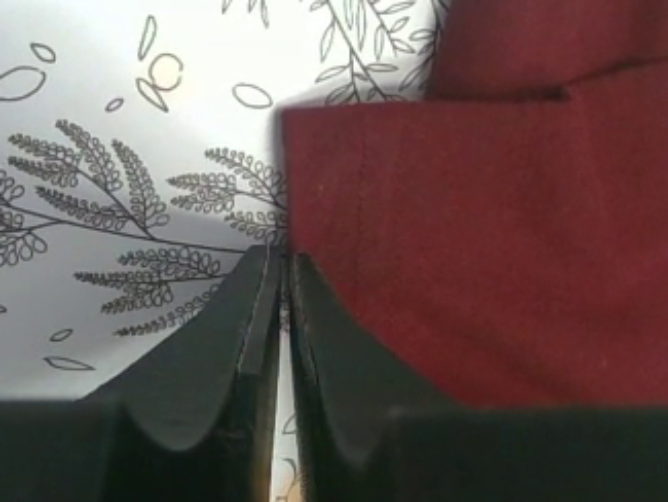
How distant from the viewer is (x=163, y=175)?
134 millimetres

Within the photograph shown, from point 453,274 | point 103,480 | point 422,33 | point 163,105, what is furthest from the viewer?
point 453,274

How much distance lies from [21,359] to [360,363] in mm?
70

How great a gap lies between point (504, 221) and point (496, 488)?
0.460 feet

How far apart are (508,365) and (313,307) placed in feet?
0.291

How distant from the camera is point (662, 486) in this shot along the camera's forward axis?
0.034 metres

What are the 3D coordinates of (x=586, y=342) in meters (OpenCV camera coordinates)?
(0.060, 0.021, 0.200)

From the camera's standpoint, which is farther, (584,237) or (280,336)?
(584,237)

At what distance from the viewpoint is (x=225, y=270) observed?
0.145 m

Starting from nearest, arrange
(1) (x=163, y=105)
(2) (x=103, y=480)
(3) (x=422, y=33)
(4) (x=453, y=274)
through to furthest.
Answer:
(2) (x=103, y=480), (1) (x=163, y=105), (3) (x=422, y=33), (4) (x=453, y=274)

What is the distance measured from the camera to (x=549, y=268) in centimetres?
18.2

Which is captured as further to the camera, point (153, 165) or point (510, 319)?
point (510, 319)

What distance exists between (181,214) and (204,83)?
2.4 cm

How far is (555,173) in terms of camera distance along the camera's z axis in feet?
0.564

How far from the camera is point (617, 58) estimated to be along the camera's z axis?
6.83 inches

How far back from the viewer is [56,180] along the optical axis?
4.92 inches

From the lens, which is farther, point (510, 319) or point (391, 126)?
point (510, 319)

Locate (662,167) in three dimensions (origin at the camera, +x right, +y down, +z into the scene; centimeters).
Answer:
(7.6, -2.0, 19.0)

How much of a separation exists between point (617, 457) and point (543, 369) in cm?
16.8

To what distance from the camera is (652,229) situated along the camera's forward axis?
0.642 feet

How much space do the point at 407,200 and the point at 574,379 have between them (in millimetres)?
76

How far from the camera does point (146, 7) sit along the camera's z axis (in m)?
0.121

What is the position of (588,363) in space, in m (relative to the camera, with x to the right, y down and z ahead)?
(0.062, 0.027, 0.204)
